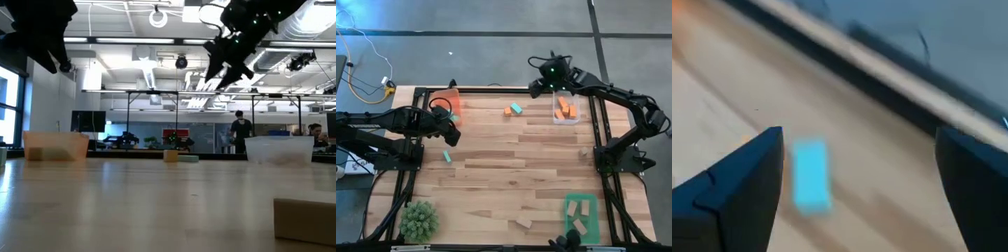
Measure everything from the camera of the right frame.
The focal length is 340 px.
Are my finger tips less than 390 millimetres off from the teal block at (810, 173)? yep
